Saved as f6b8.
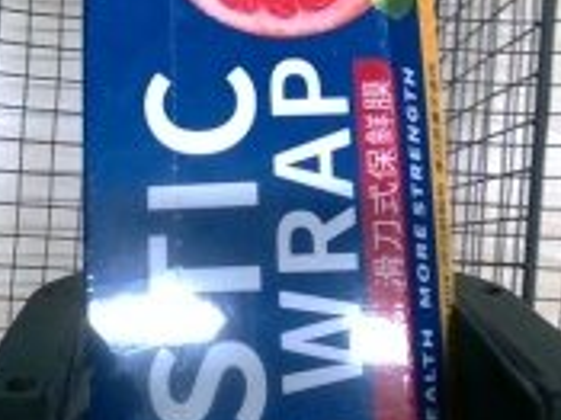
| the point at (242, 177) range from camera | 0.089 m |
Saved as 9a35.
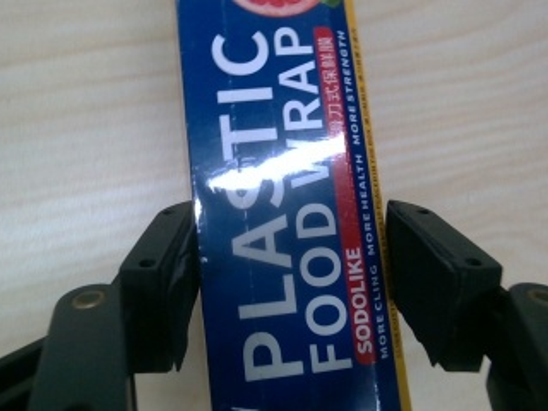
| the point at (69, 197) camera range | 0.129 m |
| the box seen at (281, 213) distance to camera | 0.090 m |
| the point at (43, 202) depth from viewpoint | 0.126 m |
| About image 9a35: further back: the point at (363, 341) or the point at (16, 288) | the point at (16, 288) |
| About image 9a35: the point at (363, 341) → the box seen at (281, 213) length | 0.035 m |
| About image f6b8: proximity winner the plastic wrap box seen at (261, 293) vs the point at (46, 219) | the plastic wrap box seen at (261, 293) |
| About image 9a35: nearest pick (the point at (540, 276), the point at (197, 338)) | the point at (197, 338) |
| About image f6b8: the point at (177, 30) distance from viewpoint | 0.093 m |
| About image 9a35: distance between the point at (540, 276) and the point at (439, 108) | 0.090 m |
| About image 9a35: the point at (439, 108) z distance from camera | 0.171 m |
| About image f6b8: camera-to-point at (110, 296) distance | 0.085 m |
